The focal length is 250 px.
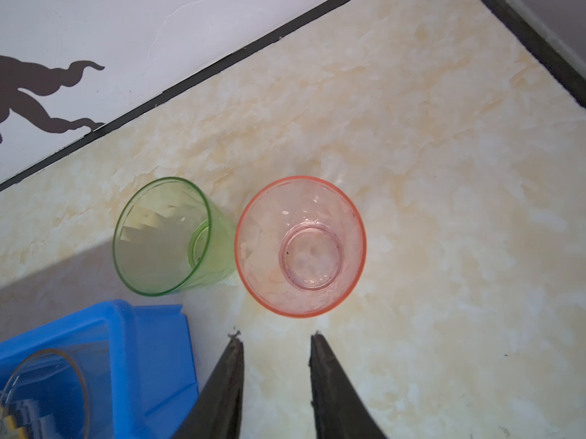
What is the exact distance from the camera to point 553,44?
29.4cm

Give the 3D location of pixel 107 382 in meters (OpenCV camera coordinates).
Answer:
(-0.126, 0.104, 0.162)

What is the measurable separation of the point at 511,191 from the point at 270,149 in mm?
227

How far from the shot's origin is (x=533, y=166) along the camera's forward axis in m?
0.23

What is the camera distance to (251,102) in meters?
0.30

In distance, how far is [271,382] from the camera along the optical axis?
8.84 inches

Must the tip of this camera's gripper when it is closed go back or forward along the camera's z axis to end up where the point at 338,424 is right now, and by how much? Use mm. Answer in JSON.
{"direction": "back", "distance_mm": 36}

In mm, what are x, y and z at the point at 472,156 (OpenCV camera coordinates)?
(164, -55, 238)

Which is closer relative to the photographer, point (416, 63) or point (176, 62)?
point (416, 63)

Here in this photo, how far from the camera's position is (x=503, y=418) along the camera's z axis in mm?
194

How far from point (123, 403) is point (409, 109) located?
0.33 m

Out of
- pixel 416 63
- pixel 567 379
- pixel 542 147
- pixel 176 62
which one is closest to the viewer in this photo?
pixel 567 379

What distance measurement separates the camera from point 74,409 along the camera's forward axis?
9.57 inches

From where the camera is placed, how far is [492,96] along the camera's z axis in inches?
9.70

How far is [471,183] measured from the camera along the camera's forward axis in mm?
233

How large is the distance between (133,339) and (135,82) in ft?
1.10

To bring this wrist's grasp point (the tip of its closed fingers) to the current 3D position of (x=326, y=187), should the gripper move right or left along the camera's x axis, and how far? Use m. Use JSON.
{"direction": "right", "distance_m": 0.029}

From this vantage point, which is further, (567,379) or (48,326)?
(567,379)

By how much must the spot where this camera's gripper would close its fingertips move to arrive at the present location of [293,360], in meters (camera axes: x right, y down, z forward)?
(0.007, 0.071, 0.129)

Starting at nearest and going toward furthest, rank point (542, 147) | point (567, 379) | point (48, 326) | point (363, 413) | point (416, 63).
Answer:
1. point (363, 413)
2. point (48, 326)
3. point (567, 379)
4. point (542, 147)
5. point (416, 63)

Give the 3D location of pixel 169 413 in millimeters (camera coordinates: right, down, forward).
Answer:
(-93, 136, 184)

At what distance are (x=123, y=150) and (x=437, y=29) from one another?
0.41m

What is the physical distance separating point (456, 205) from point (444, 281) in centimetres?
6.4

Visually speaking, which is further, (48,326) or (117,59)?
(117,59)

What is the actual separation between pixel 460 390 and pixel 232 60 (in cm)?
42.0

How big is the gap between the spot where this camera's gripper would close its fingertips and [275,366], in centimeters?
15.2

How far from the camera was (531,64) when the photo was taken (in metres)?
0.25
